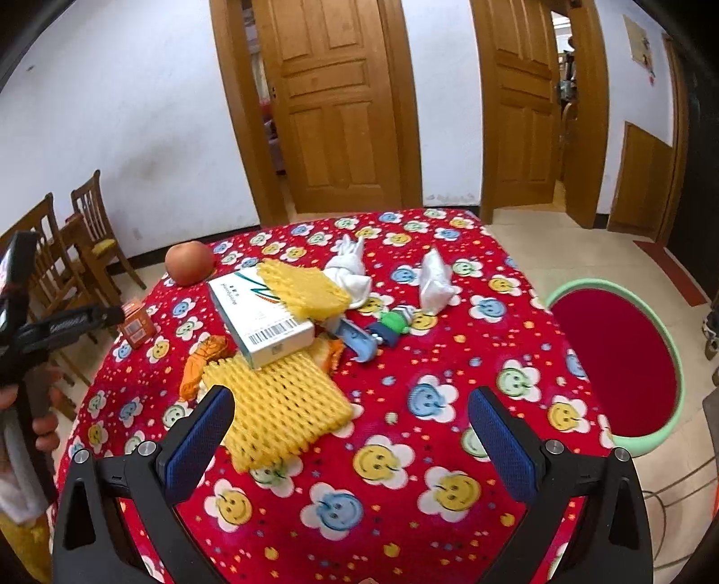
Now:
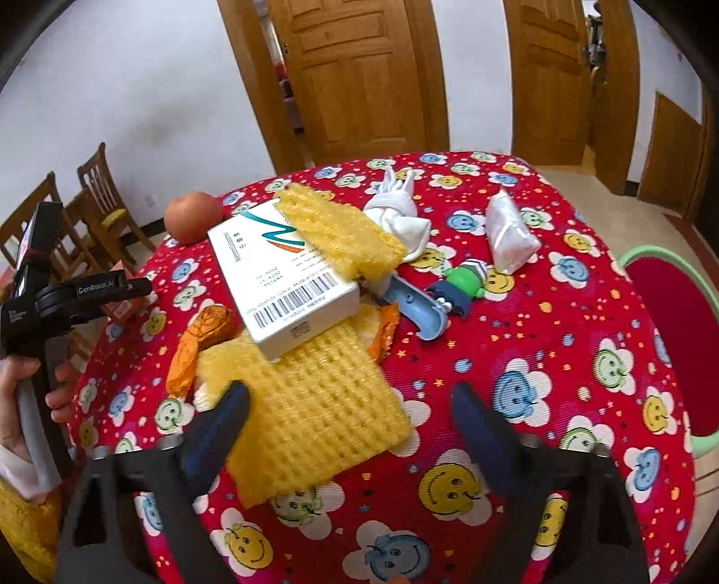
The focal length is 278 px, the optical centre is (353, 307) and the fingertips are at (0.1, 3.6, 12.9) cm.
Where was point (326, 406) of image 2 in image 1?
[290, 401]
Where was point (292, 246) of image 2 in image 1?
[271, 299]
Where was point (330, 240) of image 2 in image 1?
[295, 296]
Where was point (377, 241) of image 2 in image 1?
[326, 295]
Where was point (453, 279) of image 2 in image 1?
[384, 320]
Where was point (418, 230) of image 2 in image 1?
[361, 285]
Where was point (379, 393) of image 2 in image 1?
[323, 391]
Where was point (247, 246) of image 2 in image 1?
[240, 295]
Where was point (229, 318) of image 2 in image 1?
[227, 344]
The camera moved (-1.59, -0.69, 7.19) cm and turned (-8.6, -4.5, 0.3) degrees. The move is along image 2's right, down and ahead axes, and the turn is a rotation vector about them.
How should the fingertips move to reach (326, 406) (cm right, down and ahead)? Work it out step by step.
Same point in image 1: (290, 401)
Lens distortion: small
With the camera's turn undone = (290, 401) rotated by (8.6, 4.5, -0.3) degrees = (315, 356)
Parallax in y = 356 − 406 = -50 px
Pixels from centre = 356 − 307 = 49 px
Depth = (focal length × move down − pixels from centre × move ahead) / parallax = (278 × (-0.69) − 49 × 7.19) / (-50) = (-191.82 − 352.31) / (-50) = -544.13 / (-50) = 10.9 cm
Right of the camera ≈ -1.1 cm
Down from the camera ≈ 4.1 cm
From the fingertips = (right, down, depth) − fingertips = (-1.1, 4.1, 10.9) − (0.1, 3.6, 12.9) = (-1.2, 0.5, -2.0) cm
Between the fingers? yes
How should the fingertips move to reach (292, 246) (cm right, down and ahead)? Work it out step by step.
Same point in image 1: (271, 299)
Lens distortion: too large to triangulate
Estimated depth ≈ 12.8 cm
Right of the camera = (x − centre x) × depth / focal length = (292 − 353) × 12.8 / 278 = -2.8 cm
Down from the camera = (y − centre y) × depth / focal length = (246 − 307) × 12.8 / 278 = -2.8 cm
From the fingertips = (right, down, depth) − fingertips = (-2.8, -2.8, 12.8) − (0.1, 3.6, 12.9) = (-2.9, -6.4, -0.1) cm
Between the fingers? no
